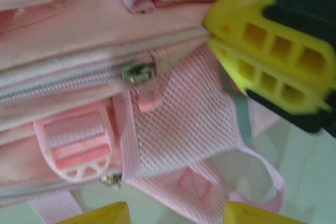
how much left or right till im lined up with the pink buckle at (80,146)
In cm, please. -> 4.3 to the left
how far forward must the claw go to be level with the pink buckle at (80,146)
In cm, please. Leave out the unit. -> 1.9
